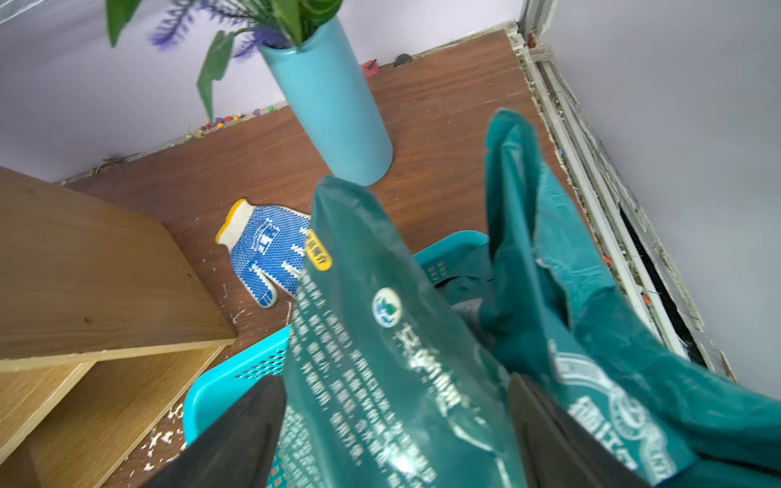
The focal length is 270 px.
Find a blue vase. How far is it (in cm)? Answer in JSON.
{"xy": [318, 73], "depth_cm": 24.1}
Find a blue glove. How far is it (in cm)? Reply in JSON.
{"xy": [261, 234], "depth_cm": 41.9}
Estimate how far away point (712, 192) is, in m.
0.27
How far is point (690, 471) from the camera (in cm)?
9.8
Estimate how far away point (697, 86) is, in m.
0.27
